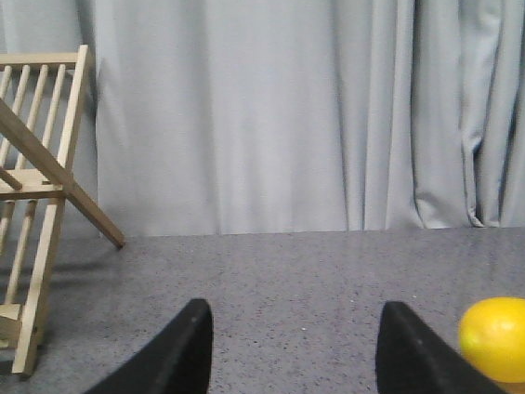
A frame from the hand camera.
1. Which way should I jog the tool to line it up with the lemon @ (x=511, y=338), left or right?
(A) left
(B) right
B
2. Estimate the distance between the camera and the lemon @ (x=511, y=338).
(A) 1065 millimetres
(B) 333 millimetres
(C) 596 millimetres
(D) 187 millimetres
B
